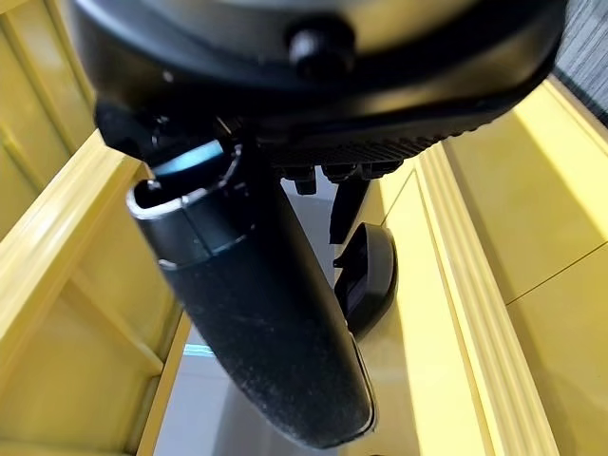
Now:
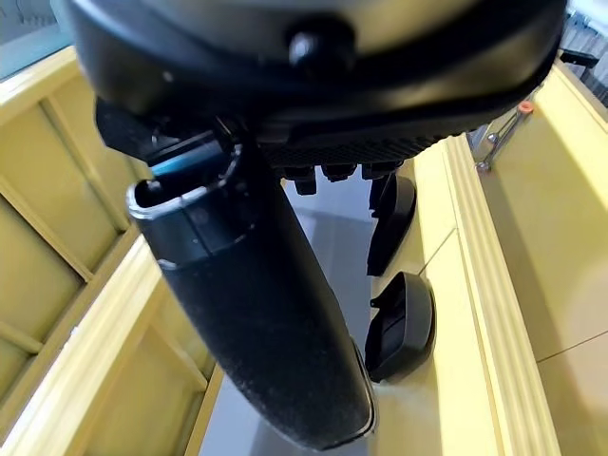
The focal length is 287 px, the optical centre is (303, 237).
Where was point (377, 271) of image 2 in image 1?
[341, 238]
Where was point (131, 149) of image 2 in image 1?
on the gripper
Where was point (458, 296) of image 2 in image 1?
[418, 233]
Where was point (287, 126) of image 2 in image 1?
on the gripper
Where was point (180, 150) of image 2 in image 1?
on the gripper
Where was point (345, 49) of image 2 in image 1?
on the gripper
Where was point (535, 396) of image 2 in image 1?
[498, 314]
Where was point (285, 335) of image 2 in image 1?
on the gripper
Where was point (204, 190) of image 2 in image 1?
on the gripper
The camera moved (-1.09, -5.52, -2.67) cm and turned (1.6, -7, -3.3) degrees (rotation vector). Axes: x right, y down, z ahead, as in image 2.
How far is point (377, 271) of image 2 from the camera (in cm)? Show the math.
Match in image 1: (341, 238)
Lens distortion: small
With the camera's turn undone = (341, 238) rotated by (-1.6, 7, 3.3) degrees = (377, 249)
Parallax in y = 249 - 271 = -22 px
Pixels from centre = 249 - 237 = 12 px
Depth = (focal length · move down - pixels from centre · move ahead) / parallax = (287 · (-5.52) - 12 · (-2.67)) / (-22) = (-1584.24 - (-32.04)) / (-22) = -1552.2 / (-22) = 70.6 cm
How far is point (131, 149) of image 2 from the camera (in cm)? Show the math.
Match in image 1: it moves with the camera, so can't triangulate
Depth ≈ 5.6 cm
